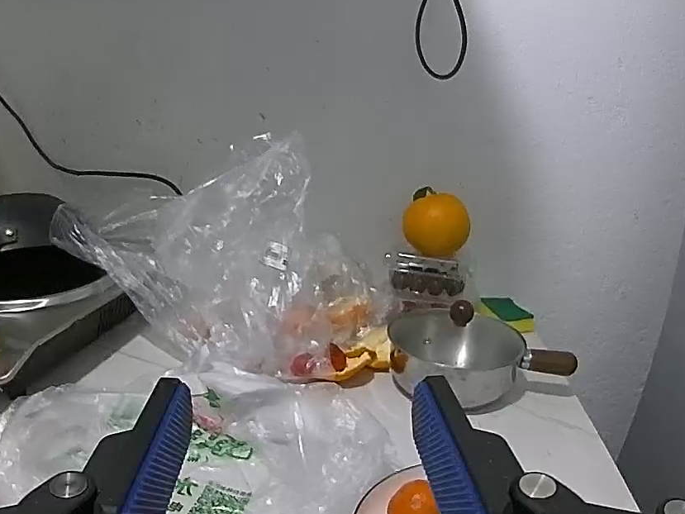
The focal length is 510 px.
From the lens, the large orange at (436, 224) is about 67.3 cm away.
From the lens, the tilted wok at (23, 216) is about 65.9 cm away.
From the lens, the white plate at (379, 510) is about 35.9 cm away.
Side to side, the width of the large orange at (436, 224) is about 9.7 cm.
